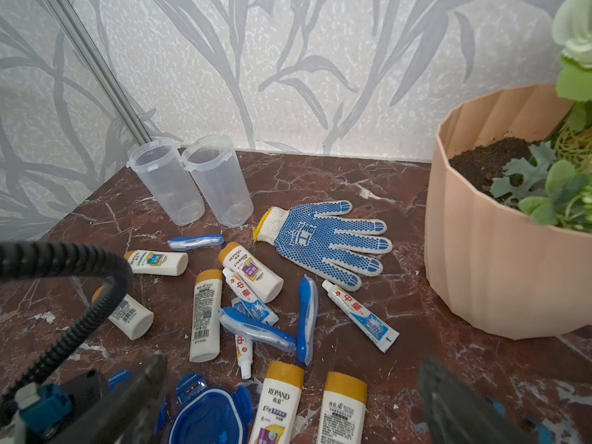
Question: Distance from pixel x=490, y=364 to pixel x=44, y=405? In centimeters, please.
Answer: 37.3

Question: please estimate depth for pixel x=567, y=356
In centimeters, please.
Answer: 26.4

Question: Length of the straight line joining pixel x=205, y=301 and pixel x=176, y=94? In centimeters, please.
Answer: 54.0

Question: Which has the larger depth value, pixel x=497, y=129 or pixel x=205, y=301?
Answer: pixel x=205, y=301

